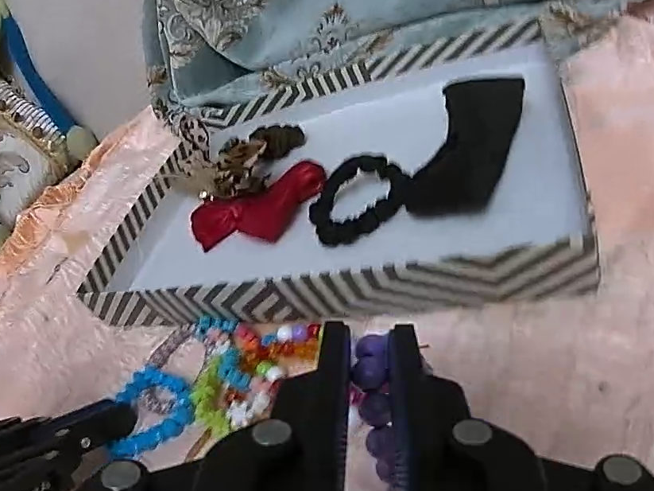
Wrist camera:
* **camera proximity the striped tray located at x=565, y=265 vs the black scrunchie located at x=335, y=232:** The striped tray
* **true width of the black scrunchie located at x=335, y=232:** 64mm
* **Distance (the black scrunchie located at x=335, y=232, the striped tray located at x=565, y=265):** 140mm
